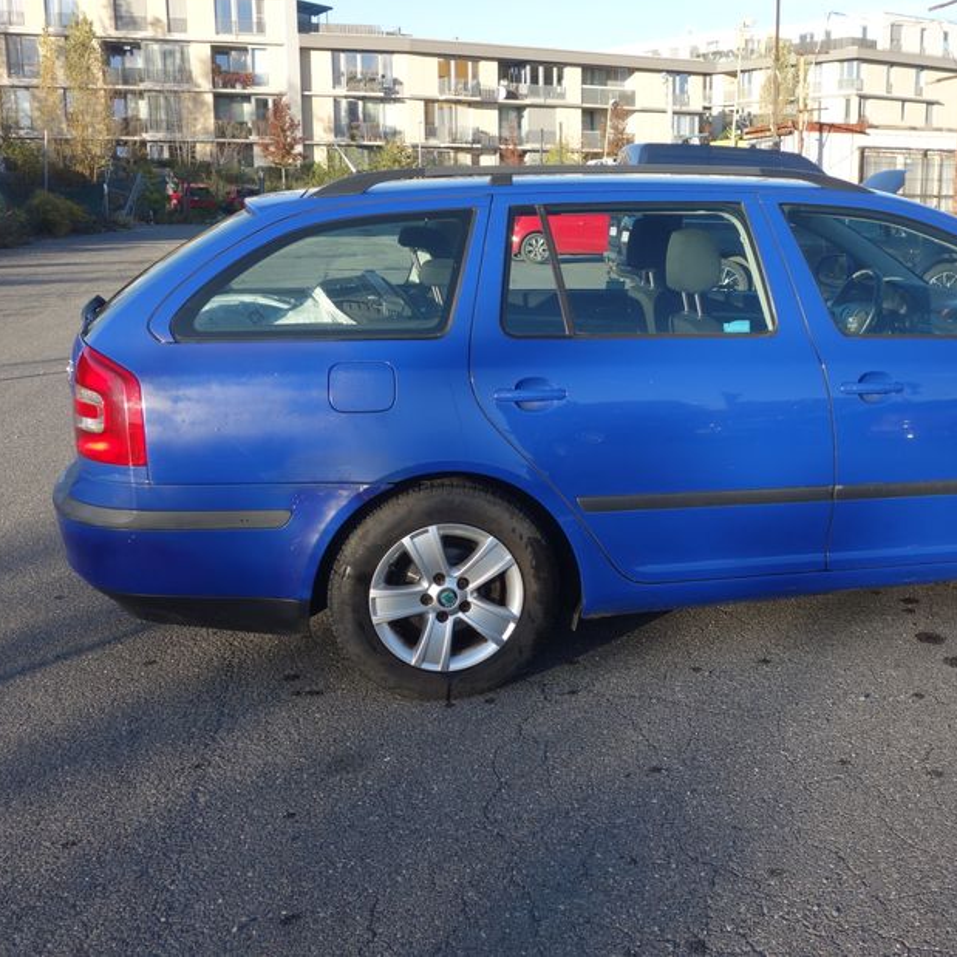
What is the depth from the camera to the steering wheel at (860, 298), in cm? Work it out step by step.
Edge pixels: (859, 269), (859, 335)
Actual span across the view ≈ 25.5 cm
Span in the image = 335 - 269 = 66 px
Focal length ≈ 1230 px
Distance = focal length * actual span / span in the image = 1230 * 25.5 / 66 = 475.2 cm
